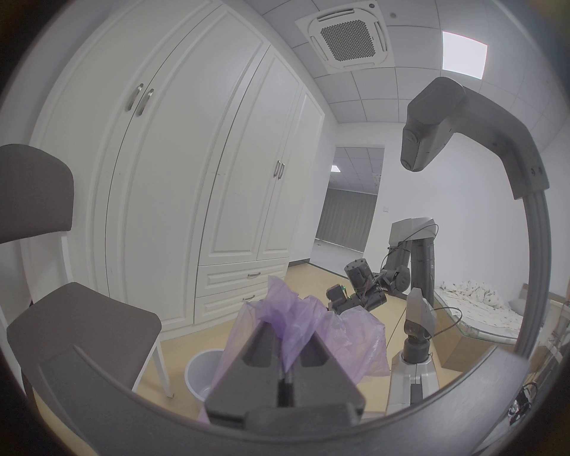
Prompt: What distance is there between the spot at 194,339 and the spot at 414,193?
1: 1.72 m
2: 0.98 m
3: 3.01 m
Response: 3: 3.01 m

Prompt: farther from camera: the spot at 370,146 or the spot at 375,169?
1: the spot at 370,146
2: the spot at 375,169
Response: 2: the spot at 375,169

Prompt: From the camera's point of view, which is nearer: the spot at 271,267 or the spot at 414,193?
1: the spot at 271,267
2: the spot at 414,193
Response: 1: the spot at 271,267

Prompt: What's the 3D distance the spot at 391,144 to the spot at 271,267?
1: 1.73 m
2: 2.76 m
Response: 2: 2.76 m

Prompt: I'd like the distance from the camera to the spot at 194,339.
1: 2.86 m
2: 1.38 m
3: 0.67 m
Response: 3: 0.67 m

